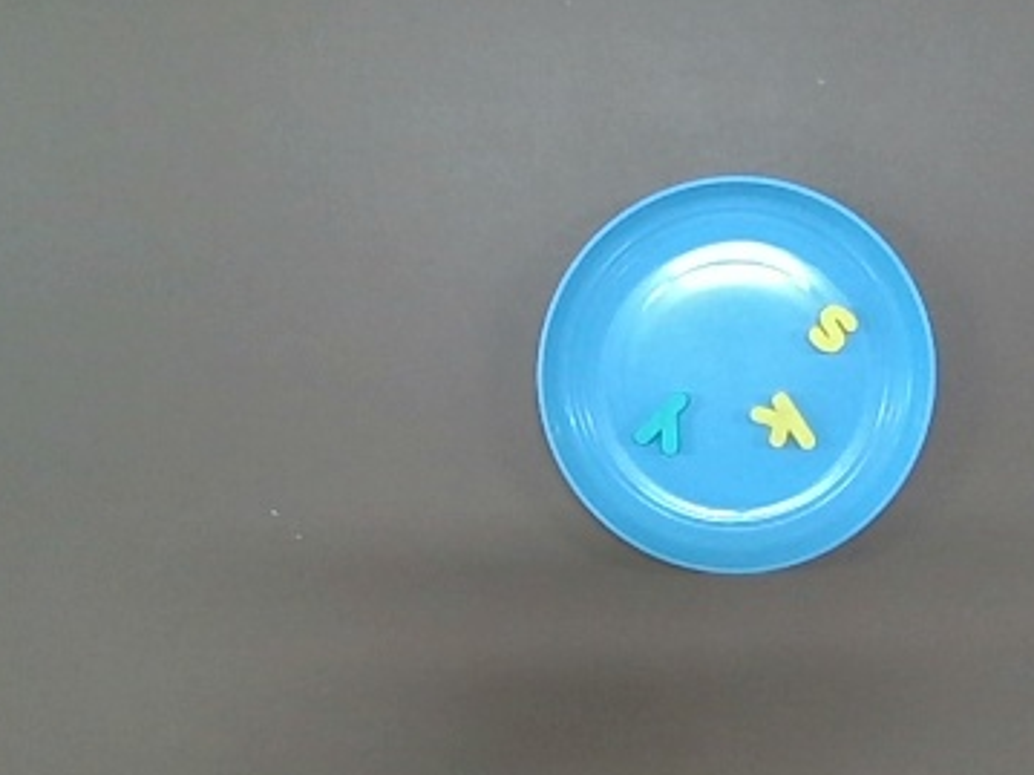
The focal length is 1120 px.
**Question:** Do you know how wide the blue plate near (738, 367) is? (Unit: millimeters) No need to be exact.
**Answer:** 196 millimetres

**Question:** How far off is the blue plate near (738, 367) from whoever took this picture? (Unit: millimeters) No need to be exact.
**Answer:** 571 millimetres

